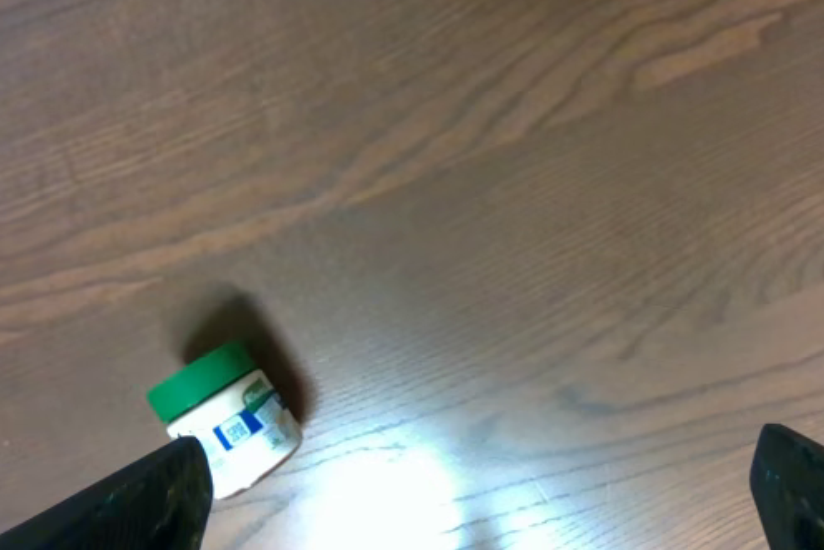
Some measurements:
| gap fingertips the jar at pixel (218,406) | 27.6 cm |
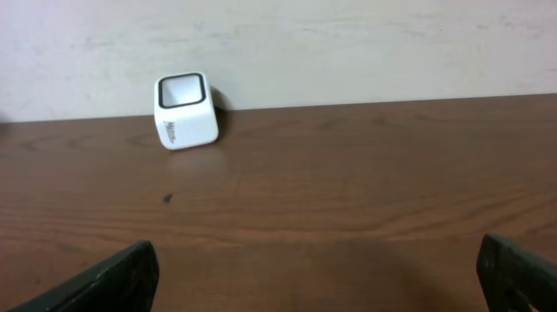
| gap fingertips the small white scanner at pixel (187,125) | 43.1 cm |
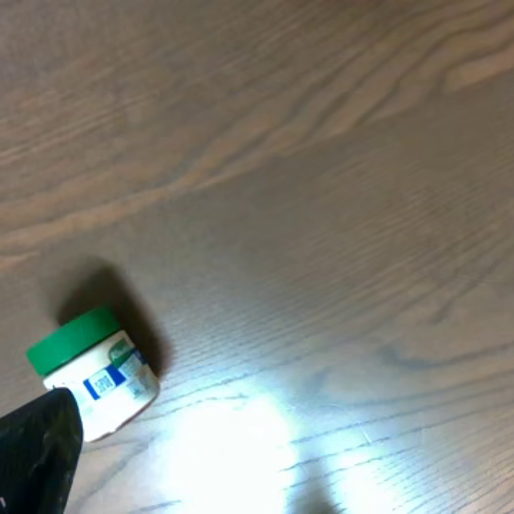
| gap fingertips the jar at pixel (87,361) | 27.6 cm |
